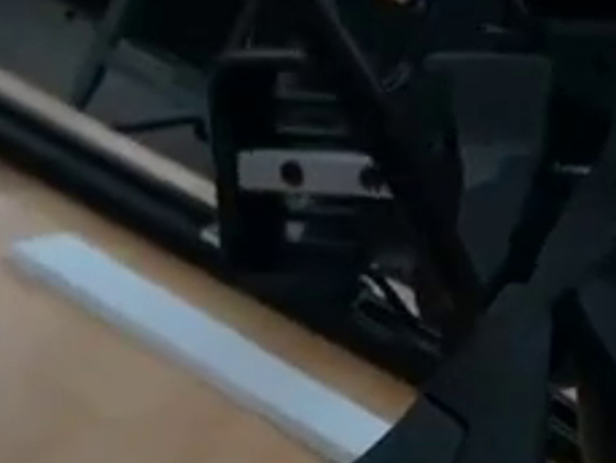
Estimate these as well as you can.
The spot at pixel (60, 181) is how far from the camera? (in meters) I'd estimate 0.625 meters.
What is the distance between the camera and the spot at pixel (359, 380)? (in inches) Its depth is about 21.4 inches.
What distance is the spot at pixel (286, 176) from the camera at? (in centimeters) About 21.7 centimeters from the camera.
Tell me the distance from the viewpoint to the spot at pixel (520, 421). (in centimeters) Depth: 6.8 centimeters.
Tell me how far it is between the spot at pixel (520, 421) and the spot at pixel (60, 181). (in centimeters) My estimate is 58.7 centimeters.
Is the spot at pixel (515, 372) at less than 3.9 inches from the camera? Yes
